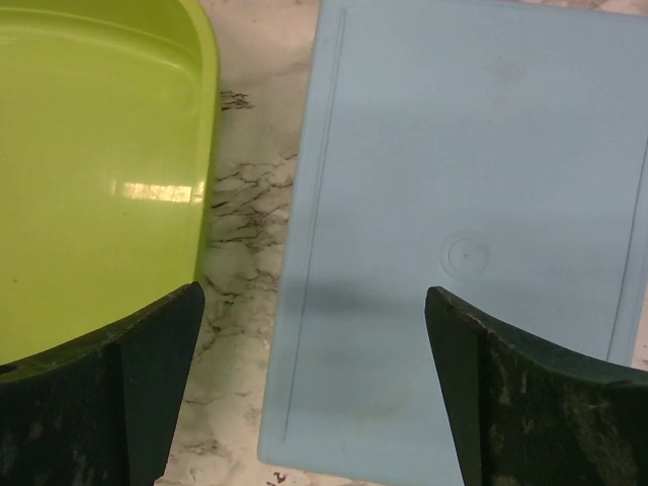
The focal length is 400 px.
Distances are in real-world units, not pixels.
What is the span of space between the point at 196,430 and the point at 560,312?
10.65 inches

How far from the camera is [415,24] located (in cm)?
20.5

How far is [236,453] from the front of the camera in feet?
1.01

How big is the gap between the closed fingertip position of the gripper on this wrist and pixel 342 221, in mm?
71

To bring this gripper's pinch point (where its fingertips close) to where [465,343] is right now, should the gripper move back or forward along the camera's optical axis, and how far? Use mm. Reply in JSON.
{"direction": "back", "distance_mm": 44}

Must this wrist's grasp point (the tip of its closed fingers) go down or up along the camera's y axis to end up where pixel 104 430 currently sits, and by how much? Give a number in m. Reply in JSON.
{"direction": "down", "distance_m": 0.021}

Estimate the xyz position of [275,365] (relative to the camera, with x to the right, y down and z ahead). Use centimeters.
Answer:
(-2.8, 6.5, 21.5)

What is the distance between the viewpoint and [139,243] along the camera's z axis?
0.996 feet

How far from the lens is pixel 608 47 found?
19.8 centimetres

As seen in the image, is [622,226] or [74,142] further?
[74,142]

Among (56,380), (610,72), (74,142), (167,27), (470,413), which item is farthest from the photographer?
(74,142)

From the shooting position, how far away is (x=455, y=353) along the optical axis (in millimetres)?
115

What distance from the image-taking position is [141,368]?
0.10 meters

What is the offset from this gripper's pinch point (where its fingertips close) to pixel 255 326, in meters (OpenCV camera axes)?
(-0.049, 0.042, 0.153)

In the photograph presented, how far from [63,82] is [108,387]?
30.6 centimetres

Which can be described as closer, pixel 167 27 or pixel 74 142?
pixel 167 27

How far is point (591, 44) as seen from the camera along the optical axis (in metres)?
0.20

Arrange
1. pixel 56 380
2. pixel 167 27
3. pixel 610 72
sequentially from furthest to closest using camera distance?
pixel 167 27 > pixel 610 72 > pixel 56 380

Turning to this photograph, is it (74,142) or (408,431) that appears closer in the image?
(408,431)

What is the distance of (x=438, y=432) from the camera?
21.2 cm

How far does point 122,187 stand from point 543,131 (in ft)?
0.94

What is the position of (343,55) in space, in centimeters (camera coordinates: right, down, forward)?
(0.9, -10.1, 20.8)

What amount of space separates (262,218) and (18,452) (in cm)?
24.0

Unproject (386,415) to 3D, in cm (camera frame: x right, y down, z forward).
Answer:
(3.2, 9.1, 21.3)

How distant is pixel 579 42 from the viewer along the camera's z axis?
0.653 feet

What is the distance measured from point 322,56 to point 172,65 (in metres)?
0.14
